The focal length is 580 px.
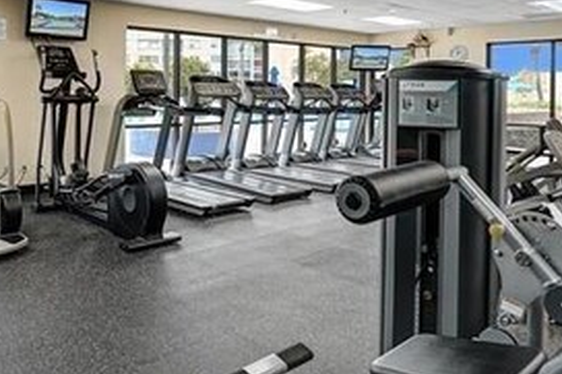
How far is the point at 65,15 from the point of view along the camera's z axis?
262 inches

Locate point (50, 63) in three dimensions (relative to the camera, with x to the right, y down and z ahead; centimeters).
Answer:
(-258, -137, 599)

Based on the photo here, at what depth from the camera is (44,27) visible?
649 cm

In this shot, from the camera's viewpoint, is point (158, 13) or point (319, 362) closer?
point (319, 362)

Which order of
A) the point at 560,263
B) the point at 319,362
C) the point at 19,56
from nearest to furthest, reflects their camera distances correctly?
1. the point at 560,263
2. the point at 319,362
3. the point at 19,56

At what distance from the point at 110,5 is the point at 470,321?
648 centimetres

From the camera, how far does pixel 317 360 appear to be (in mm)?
3075

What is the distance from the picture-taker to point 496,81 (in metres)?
2.43

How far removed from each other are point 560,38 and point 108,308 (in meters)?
8.83

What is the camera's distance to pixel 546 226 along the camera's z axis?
1.80 metres

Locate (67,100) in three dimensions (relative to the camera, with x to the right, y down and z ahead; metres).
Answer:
(-2.25, -0.90, 5.69)

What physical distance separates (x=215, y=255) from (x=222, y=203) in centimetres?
146

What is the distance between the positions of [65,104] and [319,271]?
3.22 meters

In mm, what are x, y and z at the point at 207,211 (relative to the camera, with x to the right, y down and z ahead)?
(-786, 227, 5972)

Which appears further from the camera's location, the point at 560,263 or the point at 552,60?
the point at 552,60

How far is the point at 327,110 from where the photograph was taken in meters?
9.32

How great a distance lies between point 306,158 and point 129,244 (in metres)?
5.15

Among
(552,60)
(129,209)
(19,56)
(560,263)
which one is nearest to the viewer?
(560,263)

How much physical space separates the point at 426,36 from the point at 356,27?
130 cm

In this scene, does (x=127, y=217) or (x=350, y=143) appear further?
(x=350, y=143)

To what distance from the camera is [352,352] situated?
3.20 m

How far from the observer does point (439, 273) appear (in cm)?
244

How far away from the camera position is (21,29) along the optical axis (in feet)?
21.3
